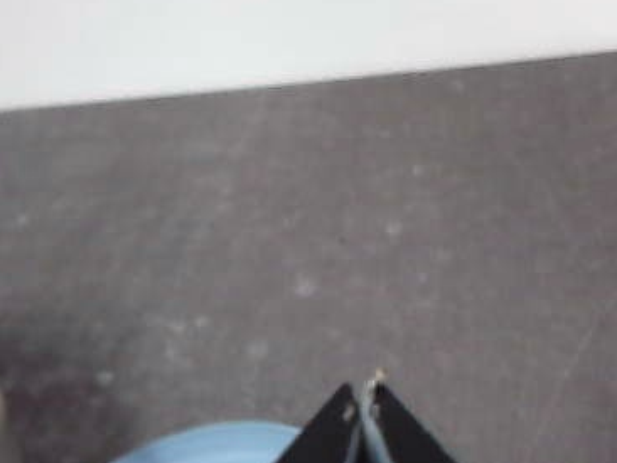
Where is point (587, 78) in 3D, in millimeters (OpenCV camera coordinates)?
(262, -144, 704)

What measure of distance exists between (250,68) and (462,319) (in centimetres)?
42.3

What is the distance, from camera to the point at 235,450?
0.41 meters

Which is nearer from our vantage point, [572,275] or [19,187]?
[572,275]

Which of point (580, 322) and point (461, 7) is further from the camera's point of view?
point (461, 7)

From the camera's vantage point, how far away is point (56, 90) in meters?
0.85

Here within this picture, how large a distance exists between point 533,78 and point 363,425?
2.203 feet

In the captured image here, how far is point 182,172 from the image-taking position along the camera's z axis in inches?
27.13

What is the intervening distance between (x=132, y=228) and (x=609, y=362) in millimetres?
384

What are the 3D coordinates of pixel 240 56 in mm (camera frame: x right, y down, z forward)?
(-69, -180, 795)

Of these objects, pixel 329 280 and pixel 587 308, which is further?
pixel 329 280

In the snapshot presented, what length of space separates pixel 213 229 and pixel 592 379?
1.032 feet

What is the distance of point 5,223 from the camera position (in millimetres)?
672

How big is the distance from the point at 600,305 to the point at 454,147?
22.2 centimetres

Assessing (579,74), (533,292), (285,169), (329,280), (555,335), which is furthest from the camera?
(579,74)

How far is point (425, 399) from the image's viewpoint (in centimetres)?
43.4

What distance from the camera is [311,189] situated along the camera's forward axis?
0.63 m

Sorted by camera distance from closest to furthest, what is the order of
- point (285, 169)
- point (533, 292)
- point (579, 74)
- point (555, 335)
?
point (555, 335), point (533, 292), point (285, 169), point (579, 74)

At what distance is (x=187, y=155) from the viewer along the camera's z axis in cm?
71.4

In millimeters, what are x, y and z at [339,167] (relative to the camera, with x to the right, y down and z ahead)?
(27, -55, 652)

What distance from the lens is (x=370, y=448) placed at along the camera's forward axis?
105 millimetres

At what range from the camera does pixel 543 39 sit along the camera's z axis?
29.42 inches

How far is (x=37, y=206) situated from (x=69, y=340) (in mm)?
193
